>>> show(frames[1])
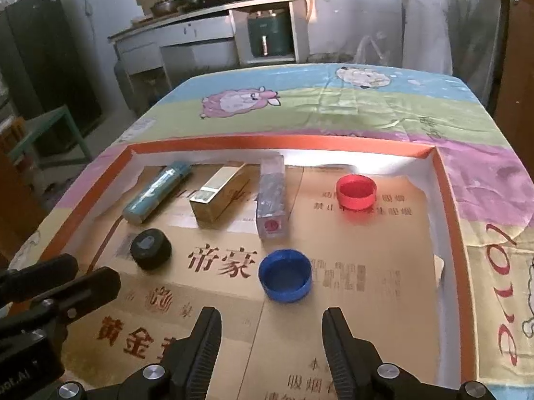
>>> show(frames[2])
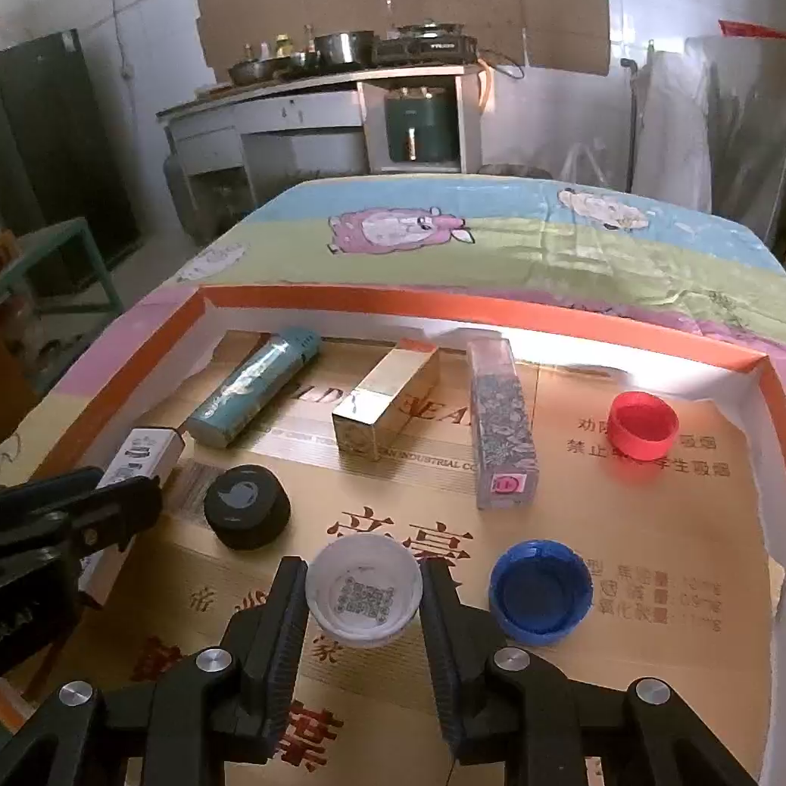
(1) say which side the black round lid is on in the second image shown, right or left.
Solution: left
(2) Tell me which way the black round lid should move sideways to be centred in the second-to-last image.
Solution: right
